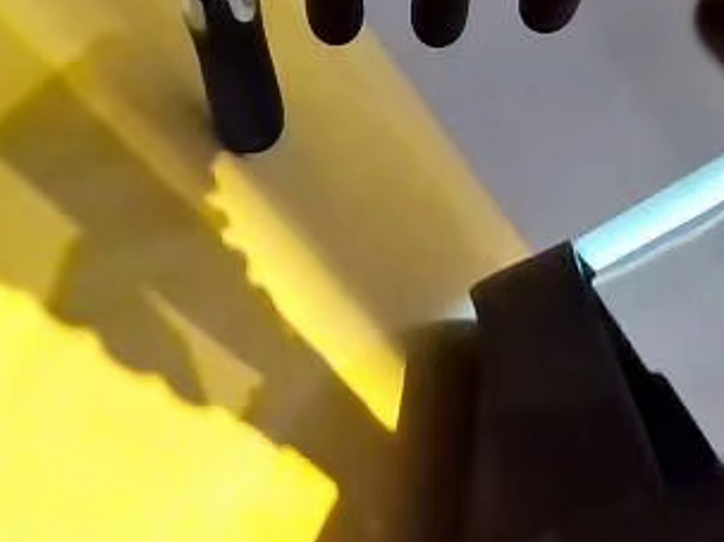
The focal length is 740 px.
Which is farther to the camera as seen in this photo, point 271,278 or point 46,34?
point 271,278

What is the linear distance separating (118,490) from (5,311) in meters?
0.023

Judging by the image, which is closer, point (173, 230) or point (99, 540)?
point (99, 540)

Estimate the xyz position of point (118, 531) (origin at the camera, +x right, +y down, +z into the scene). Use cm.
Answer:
(-2.6, 2.8, 8.3)

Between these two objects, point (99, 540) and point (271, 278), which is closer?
point (99, 540)

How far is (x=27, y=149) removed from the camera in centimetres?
9.8

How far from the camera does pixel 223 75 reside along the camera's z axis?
0.426 feet

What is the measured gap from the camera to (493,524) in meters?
0.093

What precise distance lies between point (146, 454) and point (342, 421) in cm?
3.3

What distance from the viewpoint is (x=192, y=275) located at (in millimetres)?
115

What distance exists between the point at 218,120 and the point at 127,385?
2.54 inches

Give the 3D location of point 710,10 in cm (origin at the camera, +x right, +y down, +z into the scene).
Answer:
(3.4, -2.5, 7.1)

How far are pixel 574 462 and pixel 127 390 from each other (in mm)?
56

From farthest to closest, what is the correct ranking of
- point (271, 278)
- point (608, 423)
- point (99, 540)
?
1. point (271, 278)
2. point (608, 423)
3. point (99, 540)

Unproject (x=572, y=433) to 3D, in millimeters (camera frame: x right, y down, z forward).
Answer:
(28, 22, 102)

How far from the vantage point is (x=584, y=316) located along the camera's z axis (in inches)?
4.92

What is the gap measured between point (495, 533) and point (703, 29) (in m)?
0.061

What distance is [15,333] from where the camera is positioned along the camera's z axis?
0.083 m

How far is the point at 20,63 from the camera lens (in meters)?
0.105

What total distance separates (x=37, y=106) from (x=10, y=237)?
0.079 ft

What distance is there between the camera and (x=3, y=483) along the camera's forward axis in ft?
0.244

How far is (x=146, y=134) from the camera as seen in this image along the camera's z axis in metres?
0.124

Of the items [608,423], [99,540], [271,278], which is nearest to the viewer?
[99,540]
